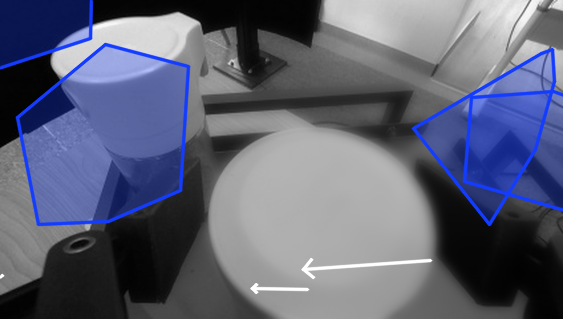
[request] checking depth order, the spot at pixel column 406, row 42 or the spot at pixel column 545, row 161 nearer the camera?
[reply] The spot at pixel column 545, row 161
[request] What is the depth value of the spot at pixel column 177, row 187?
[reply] 7.9 cm
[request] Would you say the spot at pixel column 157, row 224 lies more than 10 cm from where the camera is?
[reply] No
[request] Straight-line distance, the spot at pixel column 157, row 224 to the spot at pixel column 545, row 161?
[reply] 24.7 cm
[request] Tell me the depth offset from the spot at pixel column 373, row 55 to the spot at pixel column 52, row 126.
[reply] -51.8 cm
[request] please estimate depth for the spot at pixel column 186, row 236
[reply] 8.5 cm
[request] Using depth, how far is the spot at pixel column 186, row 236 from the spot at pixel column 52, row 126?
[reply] 158.7 cm
